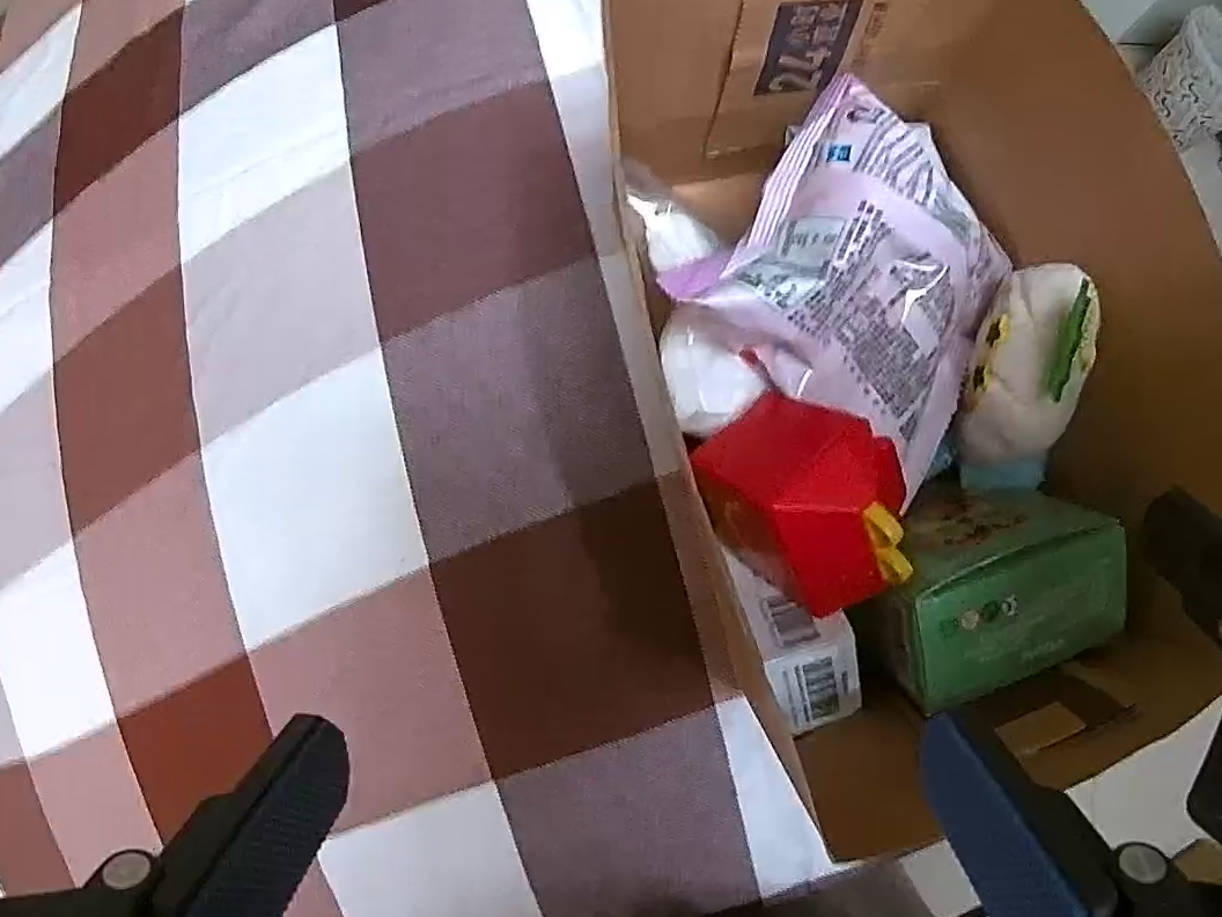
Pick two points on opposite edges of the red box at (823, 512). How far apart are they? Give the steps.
Physical size: about 6.3 cm
Endpoints: (742, 412), (886, 590)
Size in pixels = sqrt((886 - 742)^2 + (590 - 412)^2) = 229 px
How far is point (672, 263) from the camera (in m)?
0.229
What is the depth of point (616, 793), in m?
0.277
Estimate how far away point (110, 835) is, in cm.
27.2
